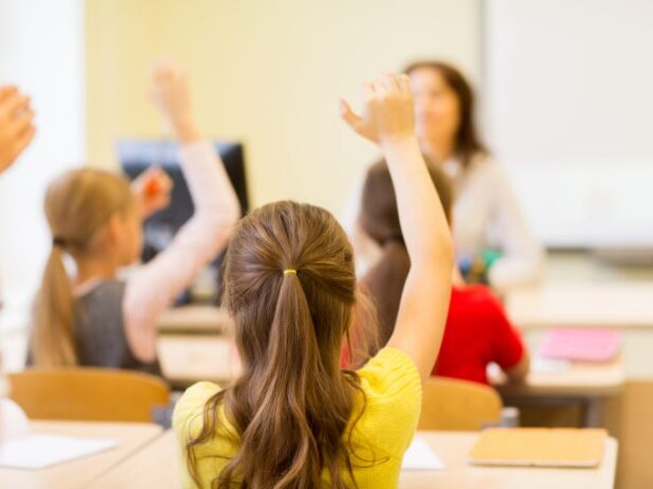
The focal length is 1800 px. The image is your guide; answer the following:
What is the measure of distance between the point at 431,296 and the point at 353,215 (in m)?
2.87

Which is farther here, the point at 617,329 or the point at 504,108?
the point at 504,108

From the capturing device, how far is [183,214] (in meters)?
5.57

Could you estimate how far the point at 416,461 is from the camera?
9.10 ft

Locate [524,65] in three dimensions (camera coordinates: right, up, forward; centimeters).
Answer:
(82, 74, 751)

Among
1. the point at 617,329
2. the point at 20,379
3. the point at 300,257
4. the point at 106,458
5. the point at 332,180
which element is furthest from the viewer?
the point at 332,180

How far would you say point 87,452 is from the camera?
2.92 meters

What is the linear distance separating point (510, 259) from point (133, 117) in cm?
251

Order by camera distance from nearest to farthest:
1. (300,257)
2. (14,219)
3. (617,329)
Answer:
(300,257) < (617,329) < (14,219)

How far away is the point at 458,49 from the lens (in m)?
7.58

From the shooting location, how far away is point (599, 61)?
7.37 m

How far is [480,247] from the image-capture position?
19.2ft

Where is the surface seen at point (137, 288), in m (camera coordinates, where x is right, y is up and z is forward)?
(-0.41, -0.10, 3.96)

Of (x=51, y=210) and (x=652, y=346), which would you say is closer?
(x=51, y=210)

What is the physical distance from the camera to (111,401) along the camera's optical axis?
3.55 m

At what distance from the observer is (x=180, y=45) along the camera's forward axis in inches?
319

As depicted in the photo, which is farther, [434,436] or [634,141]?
[634,141]

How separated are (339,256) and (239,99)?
5.87 metres

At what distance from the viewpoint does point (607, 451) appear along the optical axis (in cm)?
281

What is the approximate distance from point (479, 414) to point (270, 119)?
186 inches

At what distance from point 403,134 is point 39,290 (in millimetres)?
1693

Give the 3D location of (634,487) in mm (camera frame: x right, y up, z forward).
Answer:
(818, -646, 4796)

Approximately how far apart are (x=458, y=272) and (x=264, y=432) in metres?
2.78
